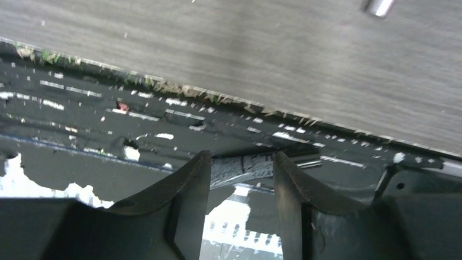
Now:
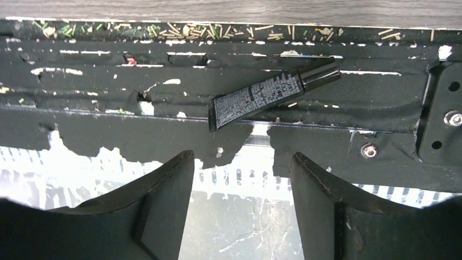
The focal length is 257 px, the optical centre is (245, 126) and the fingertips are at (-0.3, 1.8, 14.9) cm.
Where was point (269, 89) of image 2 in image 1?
[261, 167]
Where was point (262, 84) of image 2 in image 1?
[255, 161]
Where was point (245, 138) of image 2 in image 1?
[227, 196]
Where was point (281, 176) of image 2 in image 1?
[251, 230]
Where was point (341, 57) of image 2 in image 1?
[322, 145]
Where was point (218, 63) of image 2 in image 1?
[214, 129]
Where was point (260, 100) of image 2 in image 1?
[250, 175]
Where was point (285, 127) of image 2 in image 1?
[264, 193]
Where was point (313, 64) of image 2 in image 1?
[300, 150]
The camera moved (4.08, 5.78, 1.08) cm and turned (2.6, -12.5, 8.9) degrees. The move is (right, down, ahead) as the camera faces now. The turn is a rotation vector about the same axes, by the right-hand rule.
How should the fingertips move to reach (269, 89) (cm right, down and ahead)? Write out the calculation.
Match in image 1: (261, 167)
Lens distortion: small
Without the rotation = (261, 167) rotated by (-2.6, 12.5, -8.9) degrees = (327, 173)
Parallax in y = 173 − 89 = 84 px
Pixels from centre = 173 − 126 = 47 px
Depth = (focal length × move down − pixels from centre × move ahead) ÷ parallax = (257 × 5.78 − 47 × 1.08) ÷ 84 = (1485.46 − 50.76) ÷ 84 = 1434.7 ÷ 84 = 17.1 cm
Right of the camera = (x − centre x) × depth ÷ focal length = (269 − 245) × 17.1 ÷ 257 = 1.6 cm
Down from the camera = (y − centre y) × depth ÷ focal length = (89 − 126) × 17.1 ÷ 257 = -2.5 cm
Offset = (right, down, depth) − fingertips = (1.6, -2.5, 17.1) − (-0.3, 1.8, 14.9) = (1.9, -4.3, 2.2) cm
Between the fingers? no
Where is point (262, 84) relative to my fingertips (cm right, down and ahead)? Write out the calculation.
Match in image 1: (255, 161)
Lens distortion: small
Without the rotation = (255, 161) rotated by (-2.6, 12.5, -8.9) degrees = (319, 168)
Parallax in y = 168 − 84 = 84 px
Pixels from centre = 168 − 126 = 42 px
Depth = (focal length × move down − pixels from centre × move ahead) ÷ parallax = (257 × 5.78 − 42 × 1.08) ÷ 84 = (1485.46 − 45.36) ÷ 84 = 1440.1 ÷ 84 = 17.1 cm
Right of the camera = (x − centre x) × depth ÷ focal length = (262 − 245) × 17.1 ÷ 257 = 1.1 cm
Down from the camera = (y − centre y) × depth ÷ focal length = (84 − 126) × 17.1 ÷ 257 = -2.8 cm
Offset = (right, down, depth) − fingertips = (1.1, -2.8, 17.1) − (-0.3, 1.8, 14.9) = (1.4, -4.6, 2.2) cm
Between the fingers? no
